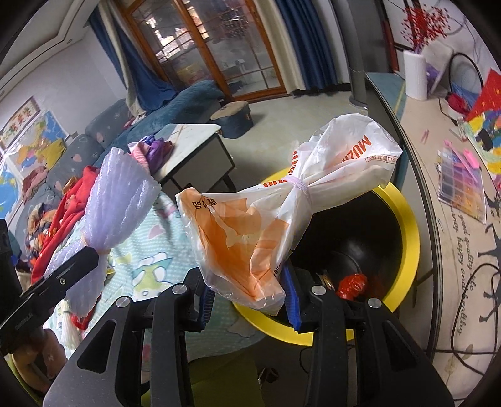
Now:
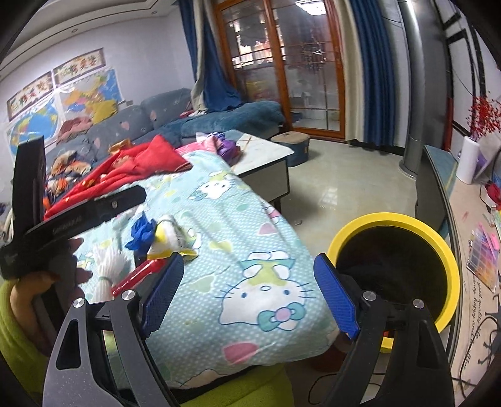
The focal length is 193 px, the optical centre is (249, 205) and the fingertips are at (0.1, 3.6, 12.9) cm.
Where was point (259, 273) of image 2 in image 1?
[142, 280]
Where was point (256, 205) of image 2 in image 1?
[152, 209]
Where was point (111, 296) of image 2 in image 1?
[73, 325]
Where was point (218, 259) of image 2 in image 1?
[122, 272]
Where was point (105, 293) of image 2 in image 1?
[68, 327]
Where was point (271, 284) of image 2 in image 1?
[148, 288]
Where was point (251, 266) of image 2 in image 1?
[138, 273]
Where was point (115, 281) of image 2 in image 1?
[74, 310]
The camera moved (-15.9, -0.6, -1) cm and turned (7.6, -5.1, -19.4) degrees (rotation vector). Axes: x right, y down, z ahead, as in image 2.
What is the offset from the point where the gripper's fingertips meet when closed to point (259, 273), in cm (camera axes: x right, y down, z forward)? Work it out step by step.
Match in image 1: (142, 280)
Lens distortion: too large to triangulate
Depth by eye ~ 21.7 cm
Right of the camera ~ 1.2 cm
Down from the camera ~ 8.0 cm
Offset = (right, down, depth) - fingertips = (1.2, 8.0, 21.7) - (0.1, 3.6, 12.9) = (1.1, 4.4, 8.8) cm
Between the fingers? no
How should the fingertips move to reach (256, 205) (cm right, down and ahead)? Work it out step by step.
Match in image 1: (152, 209)
Lens distortion: too large to triangulate
Depth by eye ~ 33.1 cm
Right of the camera = (x - centre x) * depth / focal length = (256 - 249) * 33.1 / 193 = 1.2 cm
Down from the camera = (y - centre y) * depth / focal length = (205 - 205) * 33.1 / 193 = 0.0 cm
Offset = (right, down, depth) - fingertips = (1.2, 0.0, 33.1) - (0.1, 3.6, 12.9) = (1.1, -3.6, 20.2) cm
Between the fingers? no
